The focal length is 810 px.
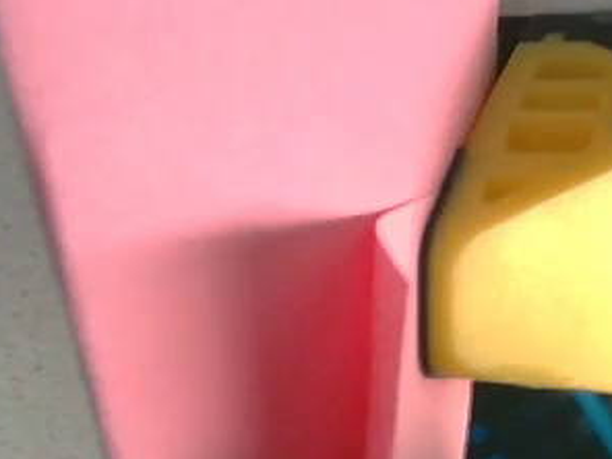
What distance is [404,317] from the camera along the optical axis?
0.255 feet

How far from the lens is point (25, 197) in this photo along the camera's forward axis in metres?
0.614

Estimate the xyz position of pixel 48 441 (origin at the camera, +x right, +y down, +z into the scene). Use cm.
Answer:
(-15.6, 13.0, 51.7)

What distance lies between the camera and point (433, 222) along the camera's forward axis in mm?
87

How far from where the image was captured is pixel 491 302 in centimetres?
8.3

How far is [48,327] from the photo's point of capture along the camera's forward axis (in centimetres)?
56.6

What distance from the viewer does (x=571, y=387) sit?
0.088 meters

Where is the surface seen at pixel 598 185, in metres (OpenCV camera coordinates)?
(0.032, -0.005, 0.086)

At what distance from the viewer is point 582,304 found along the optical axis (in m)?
0.087

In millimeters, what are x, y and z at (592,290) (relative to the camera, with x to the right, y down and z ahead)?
(32, 7, 87)

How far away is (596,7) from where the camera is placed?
14.8 centimetres

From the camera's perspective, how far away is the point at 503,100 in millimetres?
110
